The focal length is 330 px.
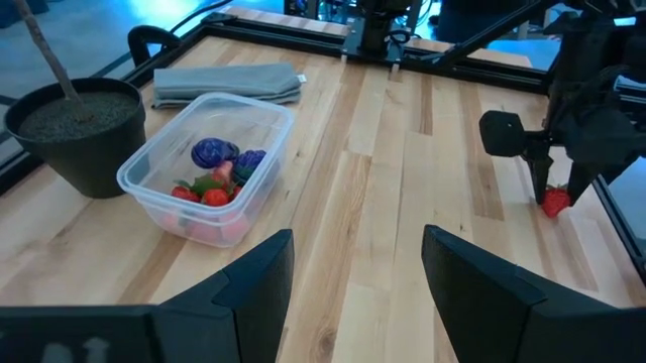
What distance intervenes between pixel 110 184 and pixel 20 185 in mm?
119

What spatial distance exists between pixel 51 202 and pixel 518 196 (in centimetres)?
57.8

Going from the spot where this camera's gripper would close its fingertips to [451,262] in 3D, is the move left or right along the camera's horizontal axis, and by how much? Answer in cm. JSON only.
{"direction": "right", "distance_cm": 2.2}

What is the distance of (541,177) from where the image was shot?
40.3cm

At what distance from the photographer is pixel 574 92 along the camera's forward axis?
1.144ft

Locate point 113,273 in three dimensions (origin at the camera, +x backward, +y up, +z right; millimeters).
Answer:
(-316, -87, -208)

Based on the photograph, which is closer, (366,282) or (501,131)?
(366,282)

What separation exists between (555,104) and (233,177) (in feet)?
1.245

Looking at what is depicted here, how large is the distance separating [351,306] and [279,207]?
0.144m

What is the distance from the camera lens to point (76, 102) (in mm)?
333

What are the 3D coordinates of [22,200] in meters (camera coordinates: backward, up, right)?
(-0.367, -0.018, -0.344)

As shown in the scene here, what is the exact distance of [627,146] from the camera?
1.028 feet

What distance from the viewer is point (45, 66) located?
219.9 cm

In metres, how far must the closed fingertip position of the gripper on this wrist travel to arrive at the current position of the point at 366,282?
0.240

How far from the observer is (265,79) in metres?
0.575

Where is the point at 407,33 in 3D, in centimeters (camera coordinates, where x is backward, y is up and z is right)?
(-69.3, 32.2, 17.3)

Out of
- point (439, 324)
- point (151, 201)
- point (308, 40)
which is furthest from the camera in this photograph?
point (308, 40)

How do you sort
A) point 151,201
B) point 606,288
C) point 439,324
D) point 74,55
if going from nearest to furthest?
1. point 151,201
2. point 439,324
3. point 606,288
4. point 74,55

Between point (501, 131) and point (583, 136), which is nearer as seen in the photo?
point (583, 136)

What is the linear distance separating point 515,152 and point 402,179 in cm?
13.8

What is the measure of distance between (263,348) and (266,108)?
343mm

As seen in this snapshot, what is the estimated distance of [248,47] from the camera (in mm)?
691

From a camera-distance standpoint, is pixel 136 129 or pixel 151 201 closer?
pixel 151 201

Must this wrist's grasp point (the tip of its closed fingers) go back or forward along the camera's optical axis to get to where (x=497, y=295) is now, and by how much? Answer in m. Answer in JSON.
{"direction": "back", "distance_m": 0.044}

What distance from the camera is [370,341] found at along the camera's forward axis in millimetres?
293

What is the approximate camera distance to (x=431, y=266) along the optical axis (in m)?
0.097

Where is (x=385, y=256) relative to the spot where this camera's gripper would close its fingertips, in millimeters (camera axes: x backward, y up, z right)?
(-247, -59, 54)
